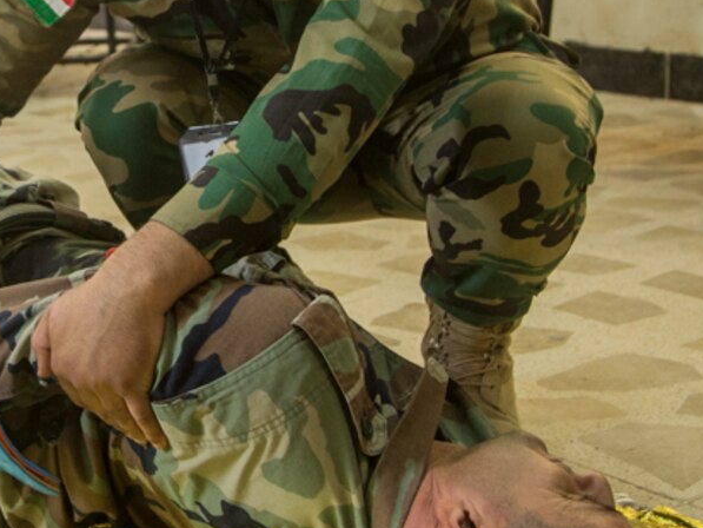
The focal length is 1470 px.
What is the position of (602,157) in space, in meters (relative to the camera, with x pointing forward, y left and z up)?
(3.42, -0.56, 0.24)

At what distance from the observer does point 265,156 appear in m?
1.23

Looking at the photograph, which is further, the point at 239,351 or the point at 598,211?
the point at 598,211

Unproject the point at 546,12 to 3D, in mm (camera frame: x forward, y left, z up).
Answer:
(3273, -425, 552)

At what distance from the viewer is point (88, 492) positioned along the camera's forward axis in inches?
52.4

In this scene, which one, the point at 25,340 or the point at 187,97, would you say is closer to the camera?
the point at 25,340

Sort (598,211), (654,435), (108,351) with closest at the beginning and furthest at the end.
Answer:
1. (108,351)
2. (654,435)
3. (598,211)

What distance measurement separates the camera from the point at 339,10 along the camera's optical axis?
51.8 inches

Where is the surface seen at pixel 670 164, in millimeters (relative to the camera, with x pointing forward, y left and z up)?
(3323, -695, 221)

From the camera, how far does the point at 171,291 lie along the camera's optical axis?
119cm

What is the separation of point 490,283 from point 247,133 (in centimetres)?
45

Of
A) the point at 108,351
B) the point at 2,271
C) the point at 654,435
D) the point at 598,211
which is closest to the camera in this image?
the point at 108,351

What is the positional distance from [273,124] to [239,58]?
47cm

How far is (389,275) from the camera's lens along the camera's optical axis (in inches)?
98.7

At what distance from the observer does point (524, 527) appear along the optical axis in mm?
1090

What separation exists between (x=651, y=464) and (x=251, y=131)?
0.72 meters

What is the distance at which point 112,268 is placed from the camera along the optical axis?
3.94ft

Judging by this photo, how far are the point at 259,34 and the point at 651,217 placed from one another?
139 cm

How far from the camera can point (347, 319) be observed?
4.00 feet

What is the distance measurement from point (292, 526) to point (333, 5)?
46 cm

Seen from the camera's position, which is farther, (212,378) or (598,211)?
(598,211)

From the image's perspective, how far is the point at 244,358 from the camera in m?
1.19

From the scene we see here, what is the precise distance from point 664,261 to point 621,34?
175 centimetres
